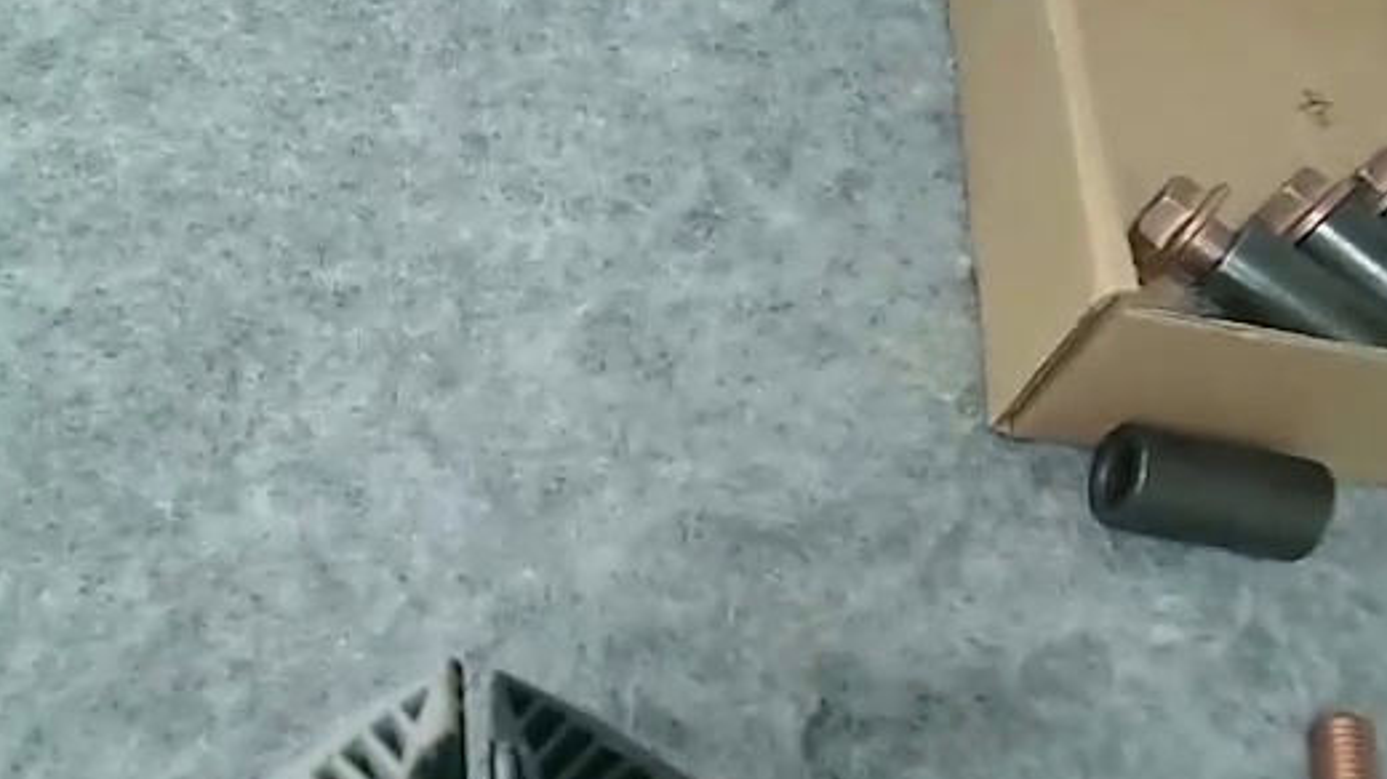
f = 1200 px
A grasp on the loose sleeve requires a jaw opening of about 1.7 centimeters.
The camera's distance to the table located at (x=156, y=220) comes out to 20.6 centimeters.
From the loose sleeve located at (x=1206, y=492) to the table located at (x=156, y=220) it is 17.9 centimeters.
